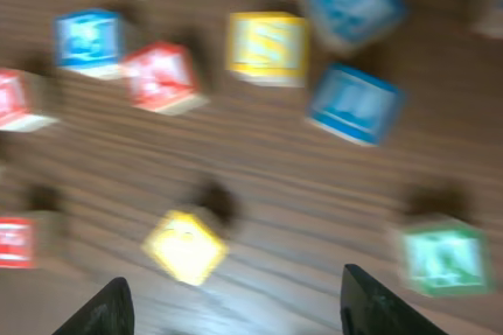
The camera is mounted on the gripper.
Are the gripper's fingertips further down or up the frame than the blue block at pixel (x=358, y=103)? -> Down.
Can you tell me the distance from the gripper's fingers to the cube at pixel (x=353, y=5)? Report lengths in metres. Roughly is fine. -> ~0.15 metres.
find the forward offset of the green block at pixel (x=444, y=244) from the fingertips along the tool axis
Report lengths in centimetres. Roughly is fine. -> ~7 centimetres.
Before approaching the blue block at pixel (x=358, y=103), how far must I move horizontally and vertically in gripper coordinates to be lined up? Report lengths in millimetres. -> Right 63 millimetres, then up 23 millimetres.
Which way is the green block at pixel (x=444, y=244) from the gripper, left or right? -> Right.
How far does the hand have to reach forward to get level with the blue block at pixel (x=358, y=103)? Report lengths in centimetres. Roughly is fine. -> ~11 centimetres.
